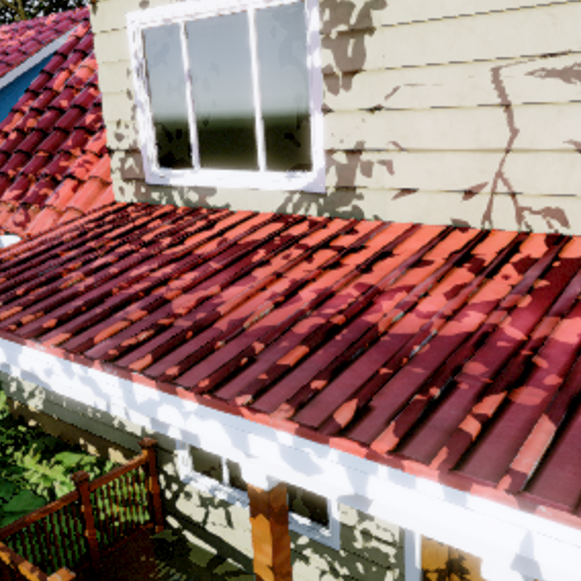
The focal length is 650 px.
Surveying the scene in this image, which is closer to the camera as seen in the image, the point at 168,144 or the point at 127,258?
the point at 127,258

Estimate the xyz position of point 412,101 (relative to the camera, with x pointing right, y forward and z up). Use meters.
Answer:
(0.77, 4.07, 1.17)

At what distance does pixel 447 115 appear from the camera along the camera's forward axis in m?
3.96

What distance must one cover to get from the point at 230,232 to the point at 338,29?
157 centimetres

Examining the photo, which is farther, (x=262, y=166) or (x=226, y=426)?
(x=262, y=166)

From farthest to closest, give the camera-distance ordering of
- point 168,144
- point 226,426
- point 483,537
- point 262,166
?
point 168,144 → point 262,166 → point 226,426 → point 483,537

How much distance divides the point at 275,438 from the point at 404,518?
587 mm

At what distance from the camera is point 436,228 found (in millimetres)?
4123

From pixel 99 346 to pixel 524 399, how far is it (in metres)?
2.20

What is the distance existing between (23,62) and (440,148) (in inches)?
464

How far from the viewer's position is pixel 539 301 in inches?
120

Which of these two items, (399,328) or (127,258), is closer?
(399,328)

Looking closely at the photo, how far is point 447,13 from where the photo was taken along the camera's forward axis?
12.5 ft

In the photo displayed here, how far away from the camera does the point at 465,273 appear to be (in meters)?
3.47

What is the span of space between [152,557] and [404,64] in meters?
5.29

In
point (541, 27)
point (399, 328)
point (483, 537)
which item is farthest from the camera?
point (541, 27)

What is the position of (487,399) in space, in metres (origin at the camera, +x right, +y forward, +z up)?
(0.74, 2.41, -0.41)

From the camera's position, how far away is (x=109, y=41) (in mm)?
5805

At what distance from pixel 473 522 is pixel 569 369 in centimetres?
80

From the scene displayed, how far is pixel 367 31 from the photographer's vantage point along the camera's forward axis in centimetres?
418

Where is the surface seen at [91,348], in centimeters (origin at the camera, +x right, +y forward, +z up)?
(-105, 352, -31)

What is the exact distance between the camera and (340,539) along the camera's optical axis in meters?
5.41

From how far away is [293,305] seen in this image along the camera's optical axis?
351 cm
